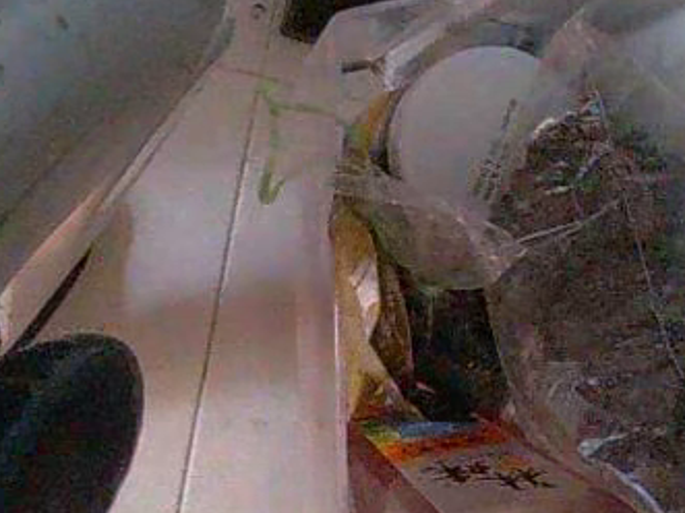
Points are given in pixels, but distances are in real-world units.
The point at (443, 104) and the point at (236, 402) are 11.5in apart.
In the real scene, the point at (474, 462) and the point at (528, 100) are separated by 5.5in, point to point.
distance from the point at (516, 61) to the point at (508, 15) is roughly 1.3in
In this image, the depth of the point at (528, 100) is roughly 12.1in.
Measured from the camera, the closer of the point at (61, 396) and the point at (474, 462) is the point at (61, 396).
